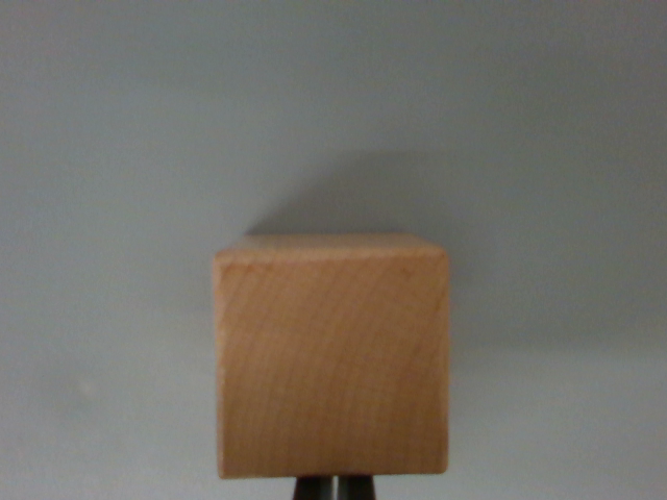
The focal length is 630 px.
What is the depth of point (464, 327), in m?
0.16
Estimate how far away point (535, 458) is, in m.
0.17
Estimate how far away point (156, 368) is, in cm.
15.9
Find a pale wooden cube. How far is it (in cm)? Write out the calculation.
Location: (331, 338)
Edge pixels: (217, 357), (447, 352)
Apparent span = √((447 - 217)² + (357 - 352)²) = 230 px
Physical span ≈ 4.1 cm
Depth = focal length × physical span / apparent span = 630 × 4.1 / 230 = 11.2 cm
